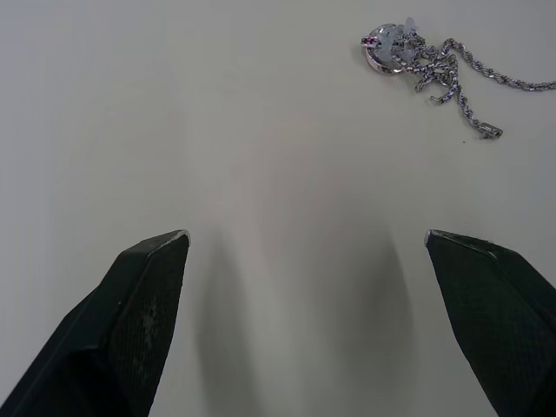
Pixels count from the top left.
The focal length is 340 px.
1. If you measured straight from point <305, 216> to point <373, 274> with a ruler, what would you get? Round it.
approx. 3 centimetres
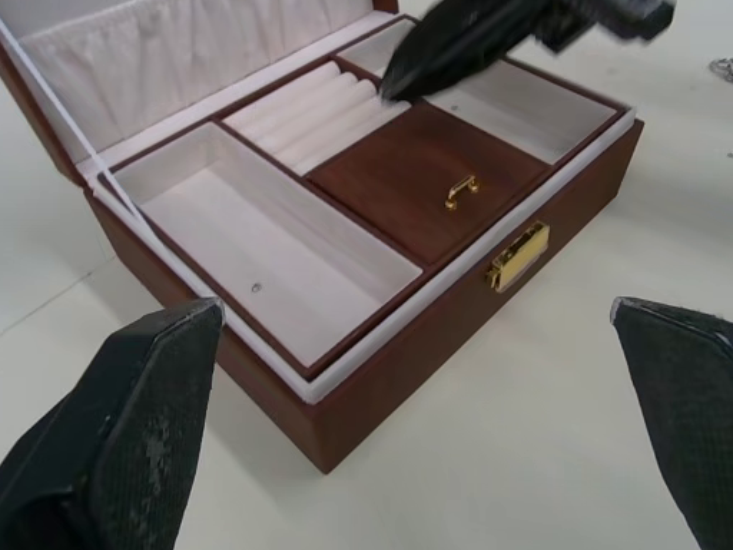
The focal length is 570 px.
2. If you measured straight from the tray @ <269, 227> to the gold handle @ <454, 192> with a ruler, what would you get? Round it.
approx. 9 centimetres
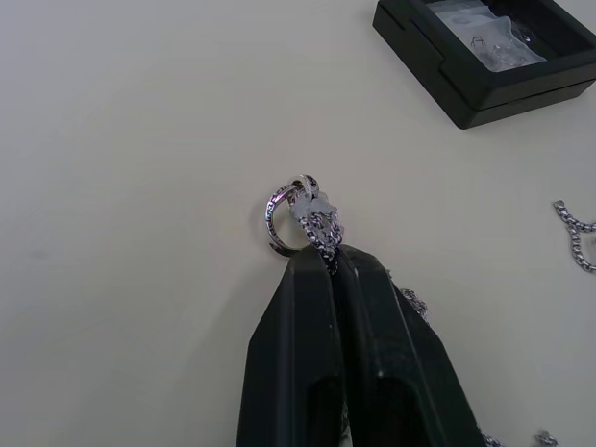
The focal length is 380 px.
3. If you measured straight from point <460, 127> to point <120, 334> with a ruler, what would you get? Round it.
approx. 14 centimetres
